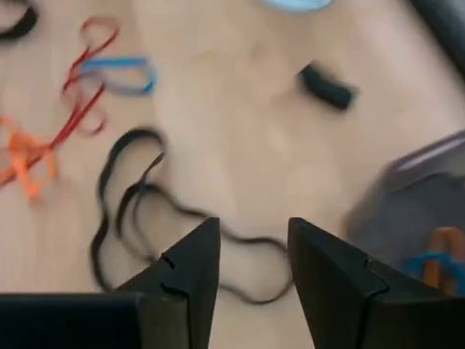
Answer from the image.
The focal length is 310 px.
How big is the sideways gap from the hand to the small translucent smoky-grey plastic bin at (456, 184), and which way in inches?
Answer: Right: 7.5 inches
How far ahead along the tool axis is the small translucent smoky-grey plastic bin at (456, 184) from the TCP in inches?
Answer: 6.0 inches
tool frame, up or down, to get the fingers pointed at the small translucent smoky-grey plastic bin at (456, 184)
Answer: Down
